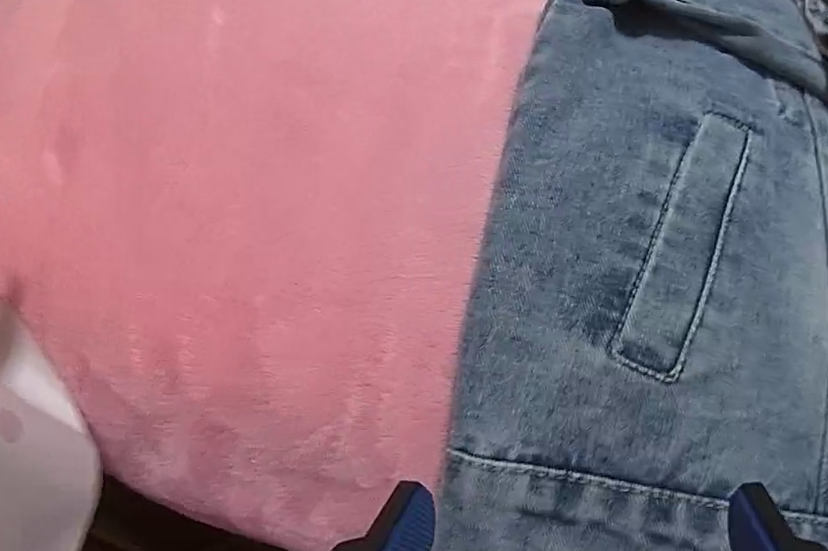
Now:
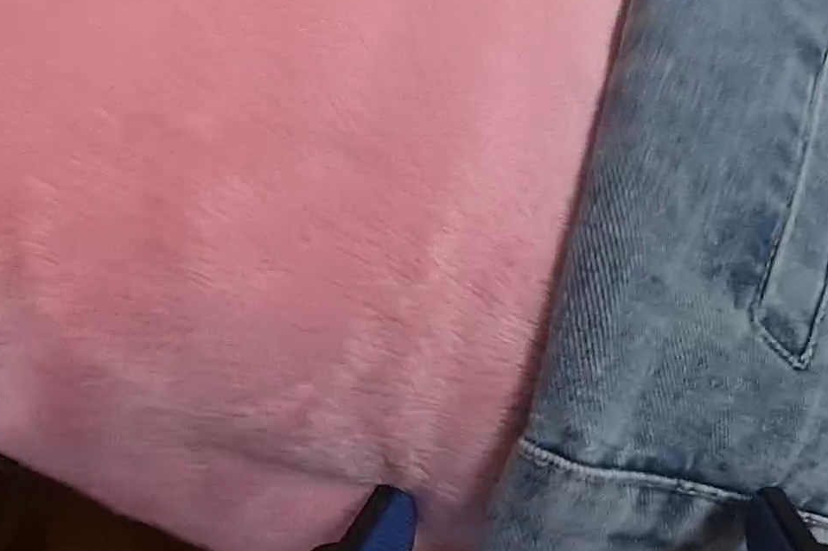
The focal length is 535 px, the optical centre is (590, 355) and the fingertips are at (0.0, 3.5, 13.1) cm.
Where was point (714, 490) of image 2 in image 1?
[602, 479]
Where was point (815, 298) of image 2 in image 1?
[682, 325]
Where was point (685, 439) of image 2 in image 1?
[565, 441]
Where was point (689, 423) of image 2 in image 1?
[565, 430]
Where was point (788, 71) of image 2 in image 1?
[644, 156]
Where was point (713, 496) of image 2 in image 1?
[602, 484]
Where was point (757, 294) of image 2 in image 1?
[615, 333]
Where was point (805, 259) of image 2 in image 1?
[667, 298]
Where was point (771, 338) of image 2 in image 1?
[632, 363]
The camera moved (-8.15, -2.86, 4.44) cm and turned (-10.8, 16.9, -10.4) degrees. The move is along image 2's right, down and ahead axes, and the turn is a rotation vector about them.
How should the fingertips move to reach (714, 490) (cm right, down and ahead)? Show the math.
Match in image 1: (602, 479)
Lens distortion: small
Without the rotation = (602, 479) rotated by (10.8, -16.9, 10.4) degrees = (428, 364)
Shift in x = 428 - 714 = -286 px
Pixels from centre = 428 - 590 = -162 px
Depth = (focal length * move right - pixels from centre * move ahead) / shift = (535 * (-8.15) - (-162) * 4.44) / (-286) = (-4360.25 - (-719.28)) / (-286) = -3640.97 / (-286) = 12.7 cm
Right of the camera ≈ 3.1 cm
Down from the camera ≈ 3.3 cm
From the fingertips = (right, down, depth) - fingertips = (3.1, 3.3, 12.7) - (0.0, 3.5, 13.1) = (3.1, -0.2, -0.4) cm
Between the fingers? maybe
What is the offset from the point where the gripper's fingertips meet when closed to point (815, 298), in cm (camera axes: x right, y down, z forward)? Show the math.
Match in image 1: (682, 325)
Lens distortion: small
Without the rotation = (682, 325) rotated by (10.8, -16.9, 10.4) degrees = (537, 225)
Shift in x = 537 - 815 = -278 px
Pixels from centre = 537 - 590 = -53 px
Depth = (focal length * move right - pixels from centre * move ahead) / shift = (535 * (-8.15) - (-53) * 4.44) / (-278) = (-4360.25 - (-235.32)) / (-278) = -4124.93 / (-278) = 14.8 cm
Right of the camera ≈ 6.7 cm
Down from the camera ≈ -1.7 cm
From the fingertips = (right, down, depth) - fingertips = (6.7, -1.7, 14.8) - (0.0, 3.5, 13.1) = (6.7, -5.2, 1.7) cm
Between the fingers? no
